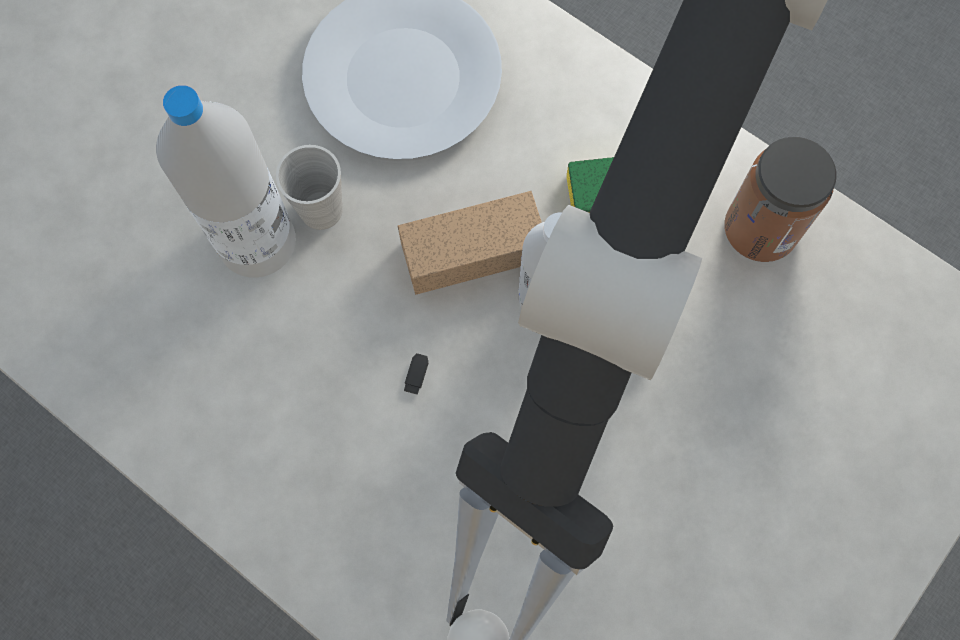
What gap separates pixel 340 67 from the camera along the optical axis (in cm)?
124.3

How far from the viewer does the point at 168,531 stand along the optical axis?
5.840ft

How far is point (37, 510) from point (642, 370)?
1.530 metres

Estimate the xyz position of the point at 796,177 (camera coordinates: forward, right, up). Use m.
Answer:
(1.042, 0.313, 0.141)

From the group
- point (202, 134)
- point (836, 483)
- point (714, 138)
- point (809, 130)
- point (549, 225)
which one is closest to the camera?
point (714, 138)

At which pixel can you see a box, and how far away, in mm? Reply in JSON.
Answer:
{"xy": [468, 242], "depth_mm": 1125}

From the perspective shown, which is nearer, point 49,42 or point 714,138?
point 714,138

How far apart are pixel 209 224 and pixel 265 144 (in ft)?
0.716

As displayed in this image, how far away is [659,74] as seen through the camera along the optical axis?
1.761ft

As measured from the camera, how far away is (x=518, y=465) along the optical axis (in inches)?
24.08

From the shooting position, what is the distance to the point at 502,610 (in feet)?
3.472

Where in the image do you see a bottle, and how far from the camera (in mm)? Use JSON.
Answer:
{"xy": [225, 183], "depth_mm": 952}

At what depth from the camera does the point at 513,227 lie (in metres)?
1.130

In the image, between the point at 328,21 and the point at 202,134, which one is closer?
the point at 202,134

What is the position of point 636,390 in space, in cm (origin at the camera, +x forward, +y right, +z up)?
(112.8, 16.8, -7.6)

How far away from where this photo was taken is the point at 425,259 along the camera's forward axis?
1119 mm

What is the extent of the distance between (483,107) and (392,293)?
242mm

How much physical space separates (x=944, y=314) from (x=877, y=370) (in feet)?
0.336

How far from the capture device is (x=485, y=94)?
1.218 metres
